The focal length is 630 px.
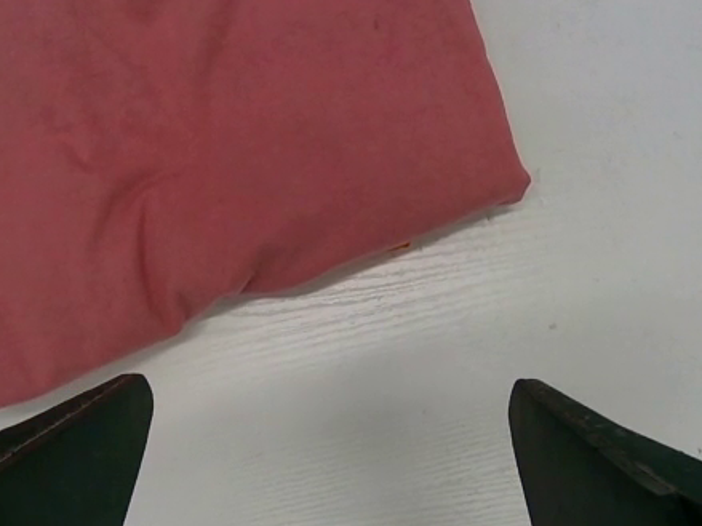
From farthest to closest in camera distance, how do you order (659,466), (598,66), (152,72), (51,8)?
(598,66), (152,72), (51,8), (659,466)

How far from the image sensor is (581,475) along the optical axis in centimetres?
10.2

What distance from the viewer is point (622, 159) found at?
30.9cm

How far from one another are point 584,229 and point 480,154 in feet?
0.243

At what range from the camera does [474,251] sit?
308 millimetres

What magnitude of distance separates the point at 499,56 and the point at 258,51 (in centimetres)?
12.0

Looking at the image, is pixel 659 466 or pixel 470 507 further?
pixel 470 507

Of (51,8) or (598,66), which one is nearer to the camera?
(51,8)

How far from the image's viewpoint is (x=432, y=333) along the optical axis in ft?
1.001

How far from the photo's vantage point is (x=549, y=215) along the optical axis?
30.8cm

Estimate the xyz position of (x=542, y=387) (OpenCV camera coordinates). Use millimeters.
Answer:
(41, 27, 131)

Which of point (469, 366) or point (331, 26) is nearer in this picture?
point (331, 26)

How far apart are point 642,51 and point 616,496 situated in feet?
0.928

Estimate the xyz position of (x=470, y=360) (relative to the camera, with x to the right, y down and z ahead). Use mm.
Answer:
(59, 48, 303)

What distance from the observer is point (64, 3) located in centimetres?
27.1

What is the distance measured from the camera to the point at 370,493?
29.9cm

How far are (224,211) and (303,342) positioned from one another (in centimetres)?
7.6

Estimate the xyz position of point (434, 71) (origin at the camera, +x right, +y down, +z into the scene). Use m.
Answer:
(0.035, -0.081, 0.272)

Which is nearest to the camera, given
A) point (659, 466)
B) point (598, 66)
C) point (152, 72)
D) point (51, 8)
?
point (659, 466)

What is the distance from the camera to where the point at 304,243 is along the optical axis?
26.9 centimetres

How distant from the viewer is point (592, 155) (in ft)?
1.017

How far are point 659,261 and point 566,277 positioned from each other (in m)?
0.046
